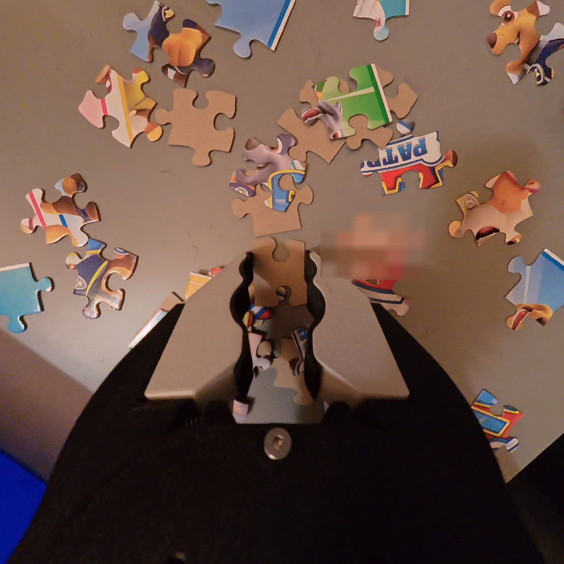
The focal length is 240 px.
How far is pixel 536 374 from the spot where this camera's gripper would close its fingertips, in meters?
0.184

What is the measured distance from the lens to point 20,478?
0.521ft

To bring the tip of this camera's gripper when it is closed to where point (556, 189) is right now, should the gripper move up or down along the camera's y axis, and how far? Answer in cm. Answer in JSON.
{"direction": "up", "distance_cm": 4.3}

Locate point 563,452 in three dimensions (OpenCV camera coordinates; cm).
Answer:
(23.3, 14.1, 19.6)

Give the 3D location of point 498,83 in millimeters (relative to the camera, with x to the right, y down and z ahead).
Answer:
(130, -120, 142)

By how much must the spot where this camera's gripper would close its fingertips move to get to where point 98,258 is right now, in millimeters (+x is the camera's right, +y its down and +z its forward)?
(-120, -1, 2)

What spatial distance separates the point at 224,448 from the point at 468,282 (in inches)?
6.72

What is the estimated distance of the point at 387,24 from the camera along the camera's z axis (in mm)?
141

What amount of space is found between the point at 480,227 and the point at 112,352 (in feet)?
0.830

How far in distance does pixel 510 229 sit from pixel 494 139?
56 mm

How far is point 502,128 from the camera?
5.69 inches

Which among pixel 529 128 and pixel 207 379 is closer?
pixel 207 379

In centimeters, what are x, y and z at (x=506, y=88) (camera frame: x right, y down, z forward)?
(13.5, -11.7, 14.3)

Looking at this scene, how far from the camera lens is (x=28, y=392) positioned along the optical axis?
0.532 ft

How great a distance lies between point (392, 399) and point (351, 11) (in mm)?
207

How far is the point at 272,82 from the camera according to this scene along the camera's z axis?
0.478ft

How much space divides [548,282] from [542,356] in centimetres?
4.8

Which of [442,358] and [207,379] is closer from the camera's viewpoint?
[207,379]

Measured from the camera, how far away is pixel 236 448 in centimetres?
4.9

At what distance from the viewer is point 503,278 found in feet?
0.496

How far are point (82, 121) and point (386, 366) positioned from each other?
215 mm

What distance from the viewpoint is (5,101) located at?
147mm

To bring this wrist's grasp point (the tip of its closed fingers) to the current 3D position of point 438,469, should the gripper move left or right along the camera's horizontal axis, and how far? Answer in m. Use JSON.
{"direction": "right", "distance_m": 0.031}

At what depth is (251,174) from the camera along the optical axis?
0.150m
